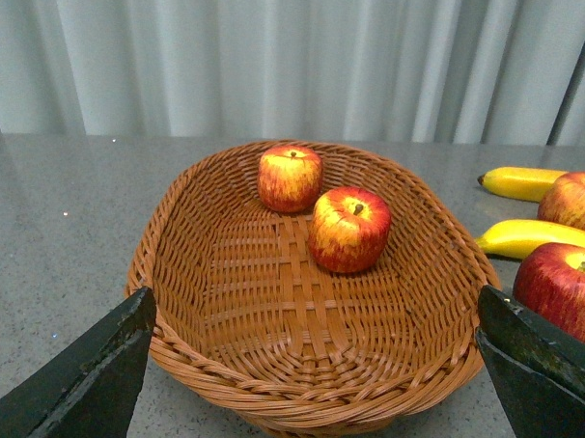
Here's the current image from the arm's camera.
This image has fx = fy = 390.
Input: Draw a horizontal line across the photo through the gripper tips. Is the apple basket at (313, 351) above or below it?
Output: below
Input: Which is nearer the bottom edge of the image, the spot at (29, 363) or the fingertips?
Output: the spot at (29, 363)
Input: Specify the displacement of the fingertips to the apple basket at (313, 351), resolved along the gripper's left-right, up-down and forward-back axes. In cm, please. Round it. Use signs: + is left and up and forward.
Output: -2, -14, 10
